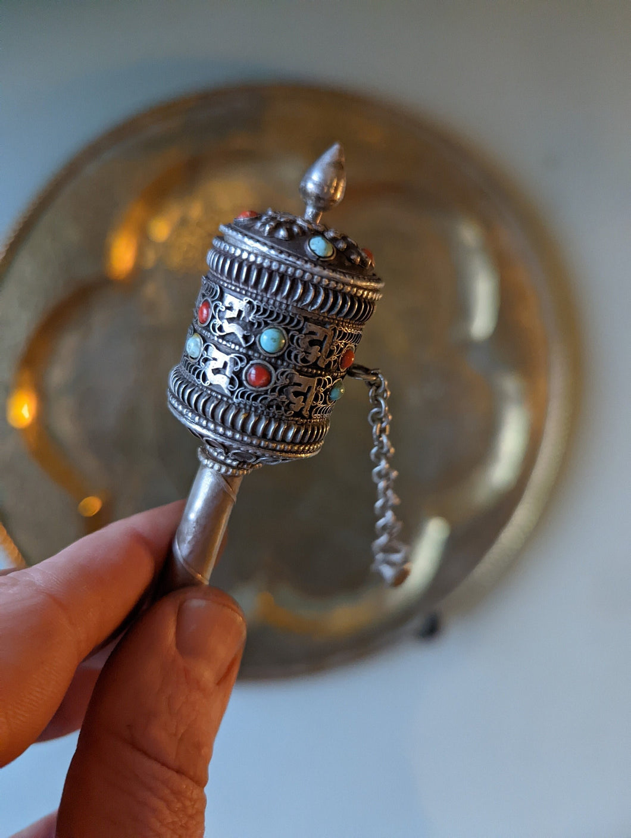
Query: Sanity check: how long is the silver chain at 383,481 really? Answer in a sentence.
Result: I'd guess 4.6 cm.
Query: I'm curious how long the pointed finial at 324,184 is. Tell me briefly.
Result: About 1.5 cm.
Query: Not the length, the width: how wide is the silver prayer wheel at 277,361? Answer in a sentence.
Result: It's about 3.6 cm across.
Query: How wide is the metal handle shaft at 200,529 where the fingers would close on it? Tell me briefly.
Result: 0.9 cm or so.
